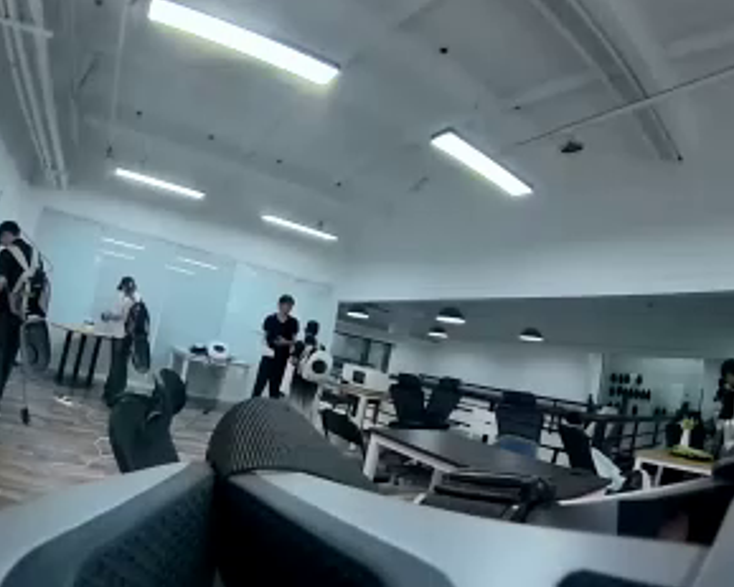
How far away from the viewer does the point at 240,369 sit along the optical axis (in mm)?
7151

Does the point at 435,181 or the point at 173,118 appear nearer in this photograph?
the point at 173,118

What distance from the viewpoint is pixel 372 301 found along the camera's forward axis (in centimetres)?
720.6

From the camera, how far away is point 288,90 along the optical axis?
4.668 meters

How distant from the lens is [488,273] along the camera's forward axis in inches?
252.43

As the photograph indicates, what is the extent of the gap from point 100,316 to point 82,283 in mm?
674

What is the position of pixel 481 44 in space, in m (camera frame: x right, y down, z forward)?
(1.351, -2.549, 3.807)

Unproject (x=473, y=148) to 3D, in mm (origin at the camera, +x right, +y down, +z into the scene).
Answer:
(1247, -1585, 4354)

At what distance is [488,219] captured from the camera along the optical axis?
657.1 cm

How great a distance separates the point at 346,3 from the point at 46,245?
5843 mm

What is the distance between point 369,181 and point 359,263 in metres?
1.552

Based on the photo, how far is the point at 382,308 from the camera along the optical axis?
7.308m

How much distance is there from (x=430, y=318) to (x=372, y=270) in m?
1.372

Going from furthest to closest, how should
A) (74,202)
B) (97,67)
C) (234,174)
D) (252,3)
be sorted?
(234,174)
(74,202)
(97,67)
(252,3)

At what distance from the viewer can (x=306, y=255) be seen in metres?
7.552

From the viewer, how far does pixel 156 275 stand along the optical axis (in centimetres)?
605.7

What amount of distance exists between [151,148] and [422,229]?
16.843 ft

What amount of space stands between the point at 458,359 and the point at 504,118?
149.53 inches

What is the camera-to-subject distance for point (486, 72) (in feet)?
13.912

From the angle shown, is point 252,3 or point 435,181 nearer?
point 252,3

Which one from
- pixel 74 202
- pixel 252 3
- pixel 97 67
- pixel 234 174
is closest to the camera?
pixel 252 3

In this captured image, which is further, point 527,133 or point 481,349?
point 481,349

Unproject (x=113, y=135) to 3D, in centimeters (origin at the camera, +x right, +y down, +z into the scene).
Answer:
(-432.3, -289.7, 545.6)
